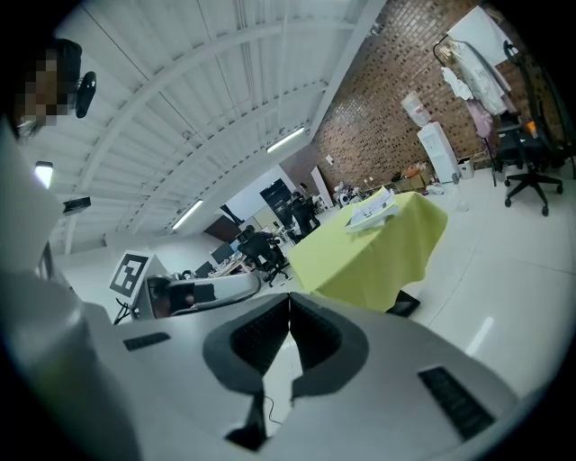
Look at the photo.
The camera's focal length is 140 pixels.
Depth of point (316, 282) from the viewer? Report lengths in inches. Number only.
17.7
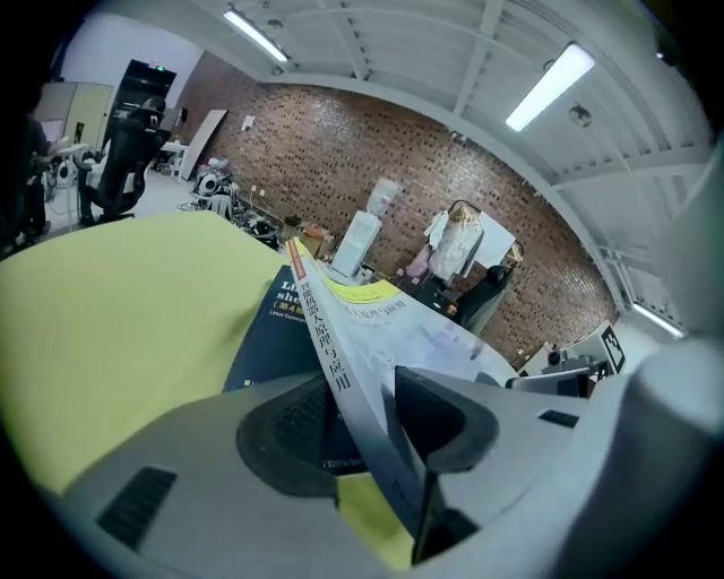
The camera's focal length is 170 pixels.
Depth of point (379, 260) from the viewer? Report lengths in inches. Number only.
94.9
